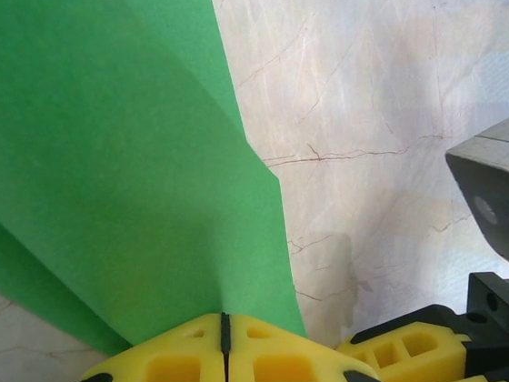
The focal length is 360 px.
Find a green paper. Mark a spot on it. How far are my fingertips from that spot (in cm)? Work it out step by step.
Where the fingertips would meet: pixel (226, 334), depth ≈ 9.3 cm
Green paper: pixel (79, 132), depth ≈ 6.3 cm
Forward = object depth - fingertip depth = 6.3 - 9.3 = -3.0 cm
Right of the fingertips ≈ -2.6 cm
Down from the fingertips ≈ -4.7 cm
Straight-line distance = √(forward² + right² + down²) = √((-3.0)² + (-2.6)² + (-4.7)²) = 6.2 cm
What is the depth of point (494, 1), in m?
0.184
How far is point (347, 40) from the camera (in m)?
0.112
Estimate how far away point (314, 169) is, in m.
0.112
